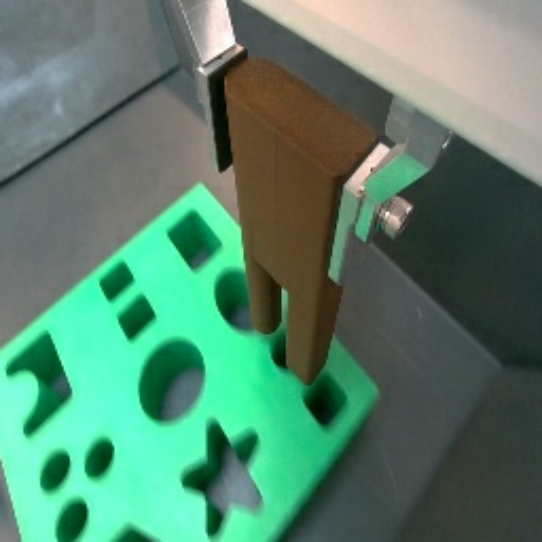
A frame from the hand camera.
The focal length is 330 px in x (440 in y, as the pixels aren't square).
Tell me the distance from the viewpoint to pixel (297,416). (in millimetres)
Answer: 239 millimeters
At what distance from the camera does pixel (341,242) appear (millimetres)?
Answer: 121 millimeters
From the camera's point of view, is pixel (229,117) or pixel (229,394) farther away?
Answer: pixel (229,394)
